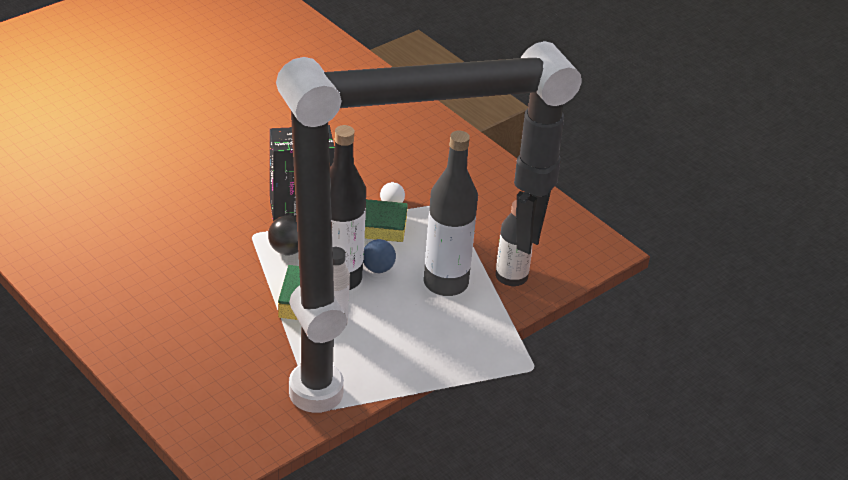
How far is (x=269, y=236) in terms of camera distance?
2.595 m

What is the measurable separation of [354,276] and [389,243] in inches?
3.33

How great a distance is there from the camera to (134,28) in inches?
122.49

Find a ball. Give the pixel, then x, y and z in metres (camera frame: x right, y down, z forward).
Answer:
[379, 256], at (-0.073, 0.027, 2.565)

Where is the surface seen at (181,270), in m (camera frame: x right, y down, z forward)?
(-0.401, 0.050, 2.579)

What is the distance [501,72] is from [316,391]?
1.890ft

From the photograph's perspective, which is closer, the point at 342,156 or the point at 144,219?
the point at 342,156

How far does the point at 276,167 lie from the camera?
2602 mm

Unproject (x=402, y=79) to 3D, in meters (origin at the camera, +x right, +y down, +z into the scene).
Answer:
(-0.028, -0.210, 2.040)

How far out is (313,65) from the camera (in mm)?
2002

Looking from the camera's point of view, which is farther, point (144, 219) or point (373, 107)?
point (373, 107)

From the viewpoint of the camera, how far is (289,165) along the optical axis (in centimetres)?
260.4

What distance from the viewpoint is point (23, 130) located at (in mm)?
2838

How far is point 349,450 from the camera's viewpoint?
3.540 metres

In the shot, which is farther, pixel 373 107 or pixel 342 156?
pixel 373 107

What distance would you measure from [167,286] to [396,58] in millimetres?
1801

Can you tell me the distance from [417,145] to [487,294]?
1.360ft

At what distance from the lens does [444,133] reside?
9.547 feet
